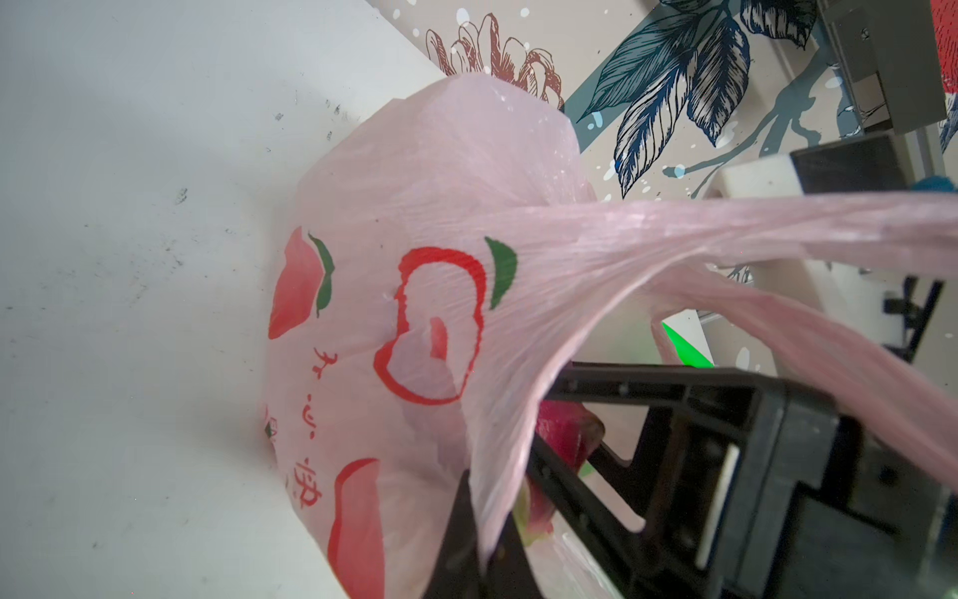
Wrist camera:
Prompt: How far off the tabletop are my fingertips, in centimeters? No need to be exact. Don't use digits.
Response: Fifteen centimetres

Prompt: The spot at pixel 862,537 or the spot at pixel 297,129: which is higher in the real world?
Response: The spot at pixel 862,537

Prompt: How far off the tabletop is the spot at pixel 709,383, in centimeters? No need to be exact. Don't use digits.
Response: Twenty centimetres

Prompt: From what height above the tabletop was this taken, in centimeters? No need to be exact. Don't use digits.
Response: Twenty-three centimetres

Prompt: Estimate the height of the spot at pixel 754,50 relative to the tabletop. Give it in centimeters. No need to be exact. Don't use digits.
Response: Thirty centimetres

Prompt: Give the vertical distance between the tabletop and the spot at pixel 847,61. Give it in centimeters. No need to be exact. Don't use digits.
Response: Thirty-three centimetres

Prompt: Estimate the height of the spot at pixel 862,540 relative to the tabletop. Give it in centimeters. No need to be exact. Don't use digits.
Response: Twenty-one centimetres

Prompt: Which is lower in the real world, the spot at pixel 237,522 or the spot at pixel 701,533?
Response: The spot at pixel 237,522

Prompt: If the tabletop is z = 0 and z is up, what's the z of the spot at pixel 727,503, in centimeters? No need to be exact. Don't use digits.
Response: Twenty centimetres

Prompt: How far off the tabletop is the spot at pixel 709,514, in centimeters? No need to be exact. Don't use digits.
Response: Nineteen centimetres

